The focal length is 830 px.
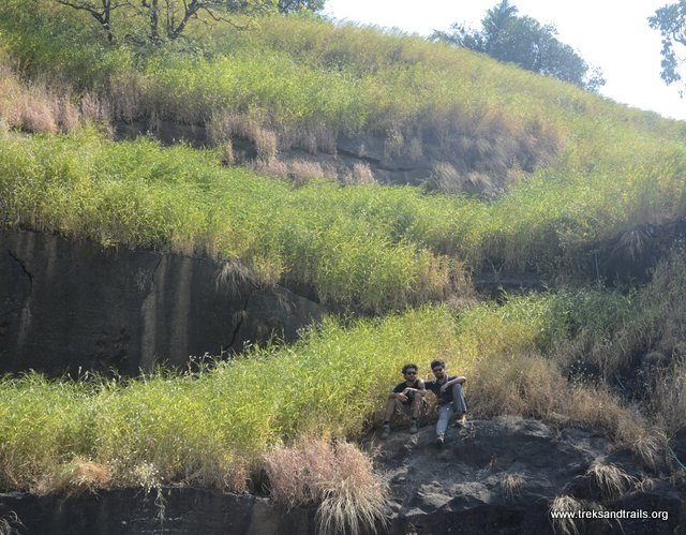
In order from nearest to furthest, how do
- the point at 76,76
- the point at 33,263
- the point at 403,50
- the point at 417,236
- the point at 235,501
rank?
1. the point at 235,501
2. the point at 33,263
3. the point at 417,236
4. the point at 76,76
5. the point at 403,50

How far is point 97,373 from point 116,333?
25.6 inches

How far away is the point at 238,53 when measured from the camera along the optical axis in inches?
886

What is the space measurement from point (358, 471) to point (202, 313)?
412 cm

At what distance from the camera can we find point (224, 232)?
13125mm

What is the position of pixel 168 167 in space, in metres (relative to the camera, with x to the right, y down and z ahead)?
(-3.20, -1.83, 15.19)

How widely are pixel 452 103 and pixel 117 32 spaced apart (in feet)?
29.3

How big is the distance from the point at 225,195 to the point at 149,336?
12.3 feet

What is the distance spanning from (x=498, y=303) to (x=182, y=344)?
18.6 ft

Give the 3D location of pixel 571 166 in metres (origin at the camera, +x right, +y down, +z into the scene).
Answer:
(5.84, -2.57, 21.11)

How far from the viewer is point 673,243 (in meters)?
14.0

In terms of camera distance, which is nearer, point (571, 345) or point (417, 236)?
point (571, 345)

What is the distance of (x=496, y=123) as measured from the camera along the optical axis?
2223cm

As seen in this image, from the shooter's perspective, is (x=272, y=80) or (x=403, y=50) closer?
(x=272, y=80)

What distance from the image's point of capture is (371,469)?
371 inches

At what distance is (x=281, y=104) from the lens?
65.1 ft

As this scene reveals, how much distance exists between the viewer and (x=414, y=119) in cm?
2127

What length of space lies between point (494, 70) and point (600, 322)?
17.2m

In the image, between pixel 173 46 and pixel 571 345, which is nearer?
pixel 571 345

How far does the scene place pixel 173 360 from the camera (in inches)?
464

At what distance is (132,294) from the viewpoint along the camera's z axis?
469 inches

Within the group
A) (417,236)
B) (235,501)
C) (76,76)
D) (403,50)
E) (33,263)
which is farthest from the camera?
(403,50)

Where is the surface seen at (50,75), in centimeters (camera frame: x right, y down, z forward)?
(-638, -419, 1808)
